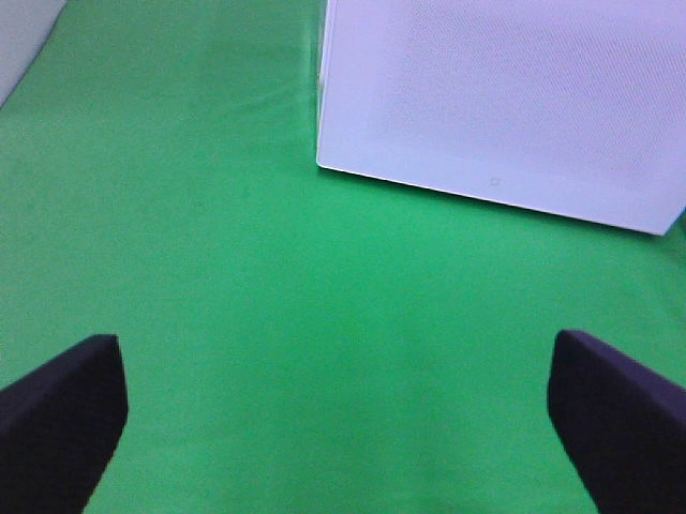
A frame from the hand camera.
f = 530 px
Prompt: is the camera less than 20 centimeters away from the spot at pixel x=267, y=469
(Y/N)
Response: N

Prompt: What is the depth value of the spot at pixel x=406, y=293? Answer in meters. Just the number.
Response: 0.479

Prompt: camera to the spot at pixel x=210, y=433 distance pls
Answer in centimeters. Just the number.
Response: 38.2

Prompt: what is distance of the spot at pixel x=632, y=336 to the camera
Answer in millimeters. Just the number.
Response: 472

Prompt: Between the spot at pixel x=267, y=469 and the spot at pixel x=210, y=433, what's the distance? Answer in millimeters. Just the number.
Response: 49

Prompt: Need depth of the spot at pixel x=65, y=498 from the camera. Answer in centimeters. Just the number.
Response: 9.6

